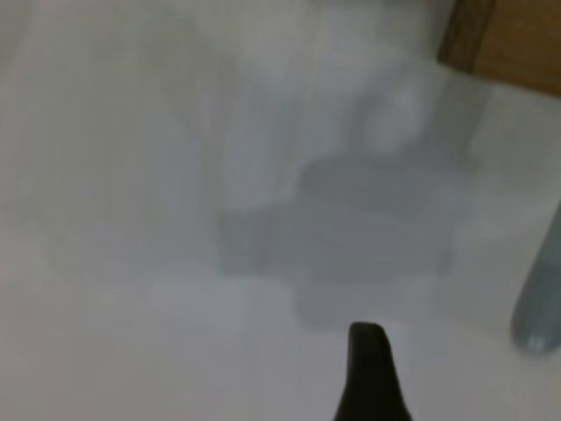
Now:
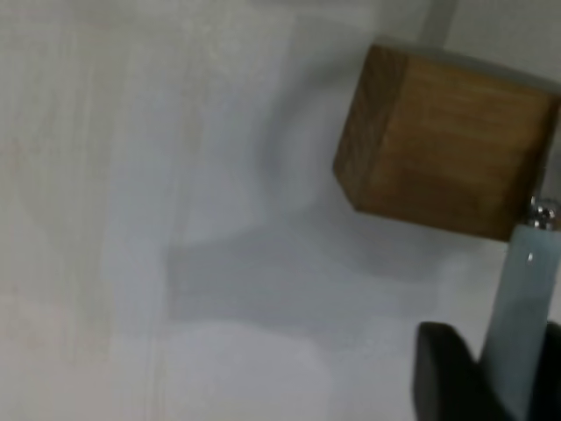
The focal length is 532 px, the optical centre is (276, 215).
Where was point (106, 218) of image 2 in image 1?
[222, 120]
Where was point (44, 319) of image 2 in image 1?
[162, 214]
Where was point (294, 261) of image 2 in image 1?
[388, 168]
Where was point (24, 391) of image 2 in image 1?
[140, 282]
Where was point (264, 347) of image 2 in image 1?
[355, 252]
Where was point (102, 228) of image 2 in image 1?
[217, 129]
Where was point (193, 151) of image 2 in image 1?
[302, 57]
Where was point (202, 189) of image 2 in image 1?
[308, 94]
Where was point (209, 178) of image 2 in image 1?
[315, 83]
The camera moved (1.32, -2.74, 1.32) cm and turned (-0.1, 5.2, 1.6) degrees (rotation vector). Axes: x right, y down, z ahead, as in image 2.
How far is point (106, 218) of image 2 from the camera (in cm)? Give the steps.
Same point in image 1: (222, 120)
Lens distortion: small
With the camera's turn undone = (222, 120) rotated by (0.1, -5.2, -1.6) degrees = (170, 120)
Disparity in y = 120 − 218 = -98 px
Pixels from centre = 120 − 215 = -95 px
Depth = (focal length × move down − pixels from centre × move ahead) / disparity = (532 × (-2.74) − (-95) × 1.32) / (-98) = (-1457.68 − (-125.4)) / (-98) = -1332.28 / (-98) = 13.6 cm
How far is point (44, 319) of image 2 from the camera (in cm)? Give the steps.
Same point in image 1: (162, 214)
Lens distortion: small
With the camera's turn undone = (162, 214) rotated by (0.1, -5.2, -1.6) degrees = (110, 217)
Disparity in y = 217 − 319 = -102 px
Pixels from centre = 217 − 215 = 2 px
Depth = (focal length × move down − pixels from centre × move ahead) / disparity = (532 × (-2.74) − 2 × 1.32) / (-102) = (-1457.68 − 2.64) / (-102) = -1460.32 / (-102) = 14.3 cm
